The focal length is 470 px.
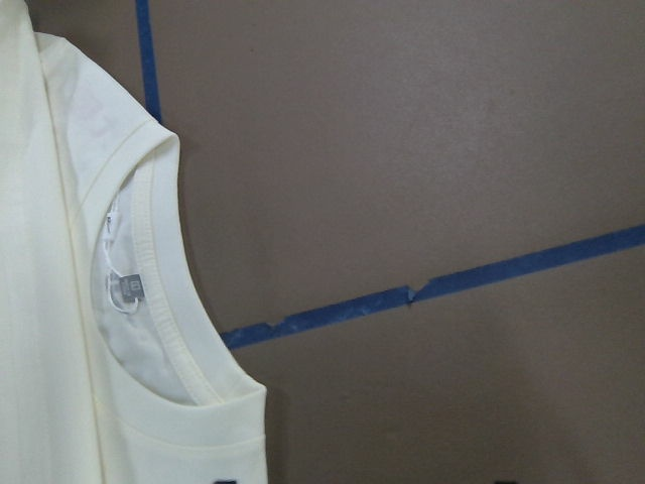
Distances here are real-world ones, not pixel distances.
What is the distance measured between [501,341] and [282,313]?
112 millimetres

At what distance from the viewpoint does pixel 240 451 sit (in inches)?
9.09

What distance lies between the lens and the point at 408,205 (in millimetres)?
260

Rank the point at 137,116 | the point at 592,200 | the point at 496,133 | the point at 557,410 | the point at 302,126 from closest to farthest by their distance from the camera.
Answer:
the point at 557,410
the point at 592,200
the point at 496,133
the point at 302,126
the point at 137,116

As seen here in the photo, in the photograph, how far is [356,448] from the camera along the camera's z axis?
224 millimetres

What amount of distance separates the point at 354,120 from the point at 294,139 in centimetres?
3.8

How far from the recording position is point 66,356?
0.870ft

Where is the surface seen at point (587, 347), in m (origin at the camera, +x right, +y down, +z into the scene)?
(0.125, 0.051, 0.222)

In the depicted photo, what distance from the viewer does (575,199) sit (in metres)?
0.24

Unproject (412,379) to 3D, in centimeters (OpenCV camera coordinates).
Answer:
(4.4, 6.8, 22.9)

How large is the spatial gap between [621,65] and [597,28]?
0.03 metres

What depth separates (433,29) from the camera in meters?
0.29

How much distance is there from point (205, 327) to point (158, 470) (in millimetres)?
74

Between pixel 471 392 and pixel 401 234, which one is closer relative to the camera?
pixel 471 392

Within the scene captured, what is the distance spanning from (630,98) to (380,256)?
16.5 cm

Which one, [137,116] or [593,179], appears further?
[137,116]

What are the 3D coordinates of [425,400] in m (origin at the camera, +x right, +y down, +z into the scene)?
(0.049, 0.077, 0.225)

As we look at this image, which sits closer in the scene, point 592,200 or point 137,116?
point 592,200

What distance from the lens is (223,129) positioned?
11.69 inches

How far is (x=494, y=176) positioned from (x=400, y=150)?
0.05 meters

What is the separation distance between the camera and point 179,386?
24.7 centimetres

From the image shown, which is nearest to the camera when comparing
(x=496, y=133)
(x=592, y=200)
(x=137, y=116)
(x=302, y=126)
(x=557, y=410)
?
(x=557, y=410)

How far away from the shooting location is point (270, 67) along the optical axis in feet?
1.00
